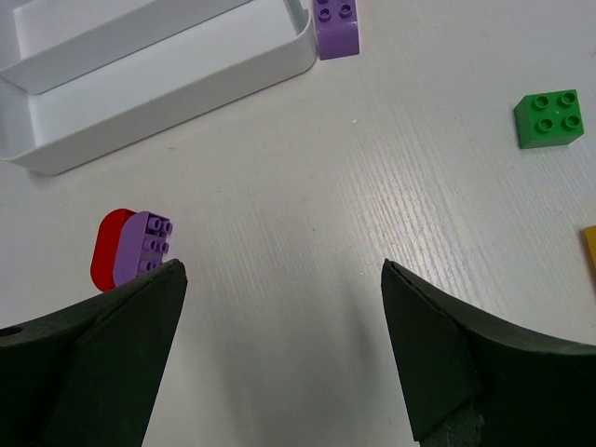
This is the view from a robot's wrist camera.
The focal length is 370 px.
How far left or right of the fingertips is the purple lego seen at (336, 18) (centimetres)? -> Estimate: 3 cm right.
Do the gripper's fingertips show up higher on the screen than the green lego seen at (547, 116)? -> No.
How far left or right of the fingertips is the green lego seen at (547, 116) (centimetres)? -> Estimate: 17 cm right.
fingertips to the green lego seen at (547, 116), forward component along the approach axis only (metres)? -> Roughly 0.13 m.
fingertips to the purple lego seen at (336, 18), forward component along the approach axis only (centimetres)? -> 22 cm along the approach axis.
